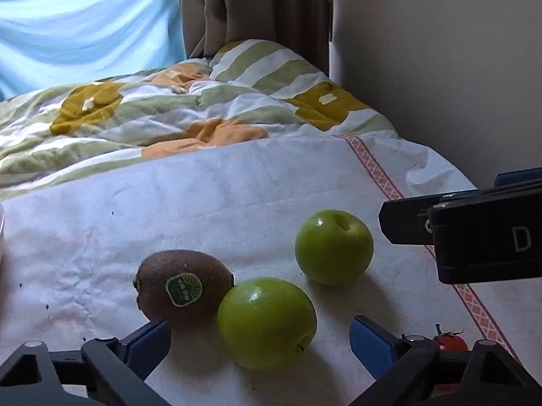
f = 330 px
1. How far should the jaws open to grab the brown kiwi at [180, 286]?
6.2 cm
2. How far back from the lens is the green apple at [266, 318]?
16.9 cm
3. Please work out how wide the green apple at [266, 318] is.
5.4 cm
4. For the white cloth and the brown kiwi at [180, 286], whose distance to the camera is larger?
the white cloth
